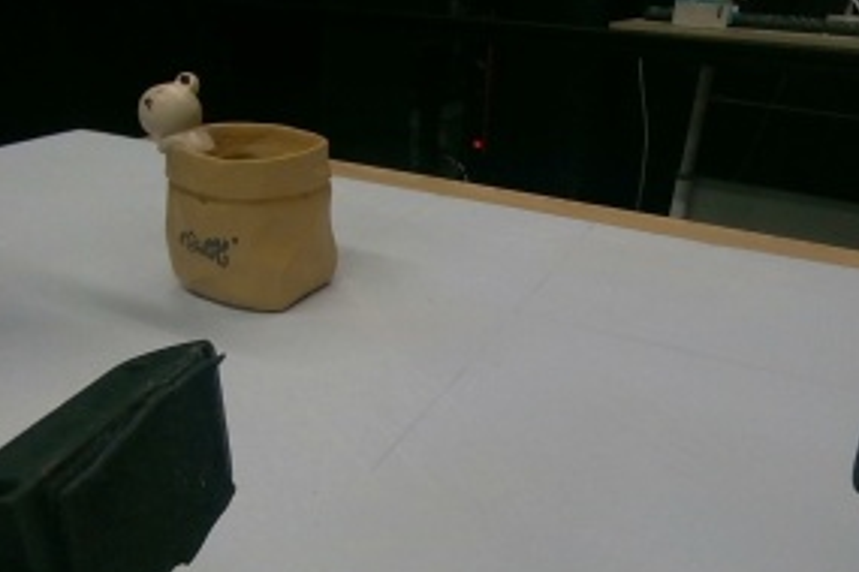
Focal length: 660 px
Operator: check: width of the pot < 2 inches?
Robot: no
